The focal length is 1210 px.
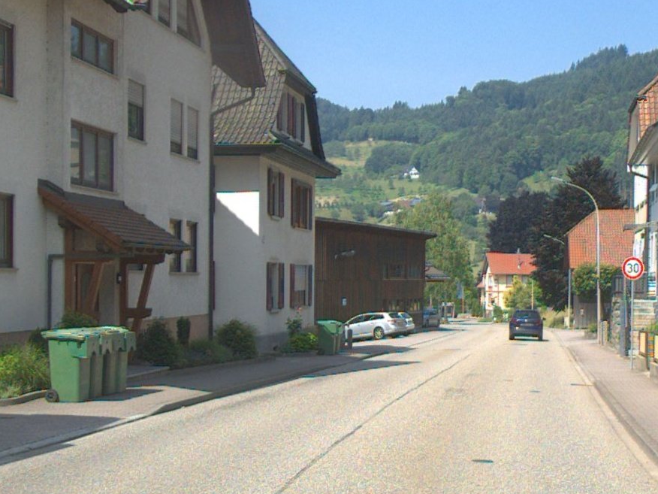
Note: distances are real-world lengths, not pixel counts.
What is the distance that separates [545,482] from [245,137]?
1137 inches

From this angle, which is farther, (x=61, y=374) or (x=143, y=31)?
(x=143, y=31)

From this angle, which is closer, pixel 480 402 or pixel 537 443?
pixel 537 443

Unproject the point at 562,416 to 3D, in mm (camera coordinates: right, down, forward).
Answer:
(3611, 2489, 18499)

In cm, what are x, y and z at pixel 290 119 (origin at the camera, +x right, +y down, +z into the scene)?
(-135, -430, 4348)

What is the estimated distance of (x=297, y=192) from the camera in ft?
150

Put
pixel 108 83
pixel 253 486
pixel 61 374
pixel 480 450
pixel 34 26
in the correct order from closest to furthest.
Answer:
pixel 253 486 < pixel 480 450 < pixel 61 374 < pixel 34 26 < pixel 108 83

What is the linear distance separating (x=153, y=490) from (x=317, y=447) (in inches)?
133

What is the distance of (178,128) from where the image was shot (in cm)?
3105

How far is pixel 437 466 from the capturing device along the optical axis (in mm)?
12059

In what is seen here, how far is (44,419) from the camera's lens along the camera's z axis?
17217 mm

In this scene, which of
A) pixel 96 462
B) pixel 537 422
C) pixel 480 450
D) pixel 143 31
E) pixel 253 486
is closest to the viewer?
pixel 253 486

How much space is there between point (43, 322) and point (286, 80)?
20.3 metres

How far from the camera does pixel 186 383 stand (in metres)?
23.9

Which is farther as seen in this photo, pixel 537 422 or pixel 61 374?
pixel 61 374

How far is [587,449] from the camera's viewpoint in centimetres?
1400

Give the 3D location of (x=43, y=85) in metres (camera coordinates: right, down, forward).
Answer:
(-5.25, -2.84, 23.03)

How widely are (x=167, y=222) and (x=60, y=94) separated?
23.3 ft

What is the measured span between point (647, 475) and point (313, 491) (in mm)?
3547

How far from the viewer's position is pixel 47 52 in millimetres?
23228

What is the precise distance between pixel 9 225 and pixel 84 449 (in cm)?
875

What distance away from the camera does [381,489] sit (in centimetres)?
1044

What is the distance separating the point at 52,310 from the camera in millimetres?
23040
